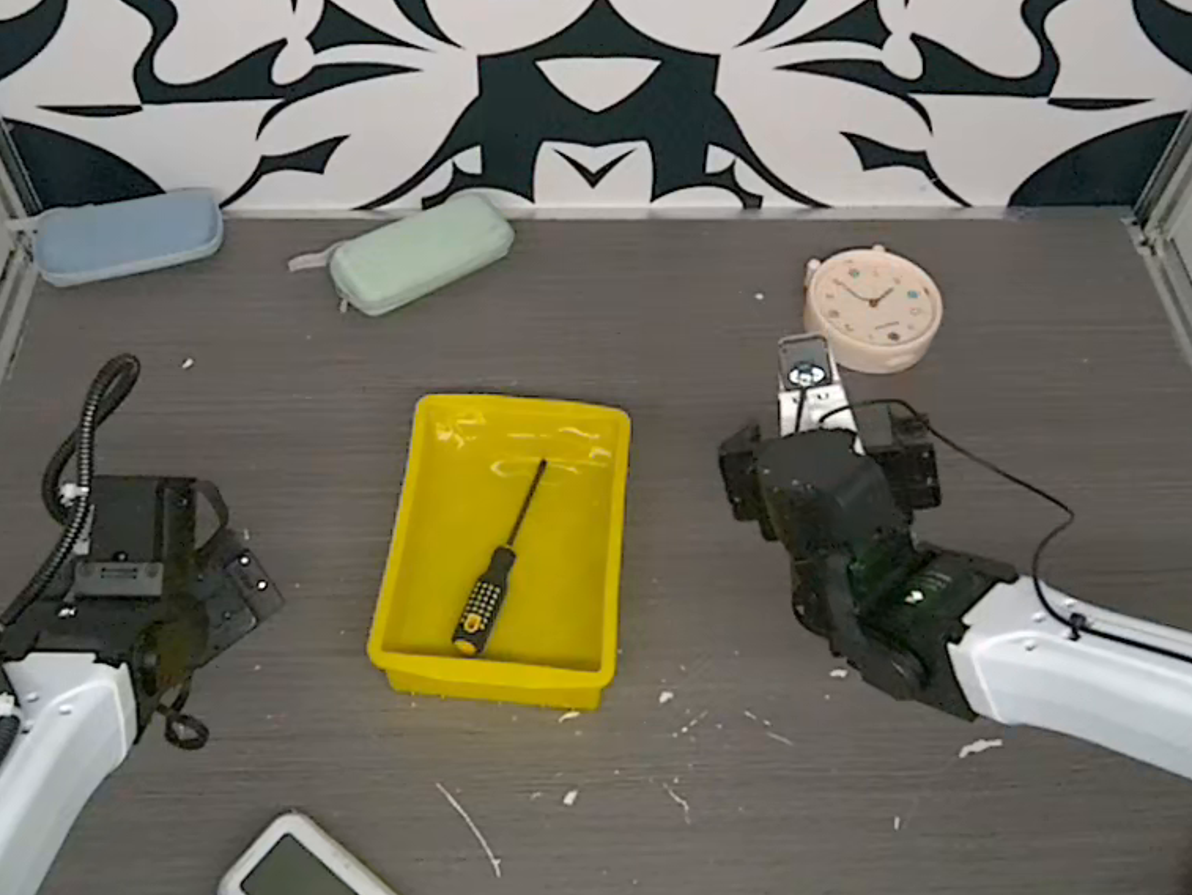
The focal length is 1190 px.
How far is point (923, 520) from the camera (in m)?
0.791
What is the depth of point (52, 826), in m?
0.522
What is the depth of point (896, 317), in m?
1.122
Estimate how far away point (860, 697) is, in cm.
90.4
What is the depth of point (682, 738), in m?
0.891
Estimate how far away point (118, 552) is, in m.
0.680
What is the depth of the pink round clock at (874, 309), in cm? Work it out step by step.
Edge pixels: (800, 309), (947, 309)
Physical size ~ 14.0 cm
Apparent size = 947 - 800 = 147 px
Distance = focal length * physical size / apparent size = 1190 * 14.0 / 147 = 113.3 cm
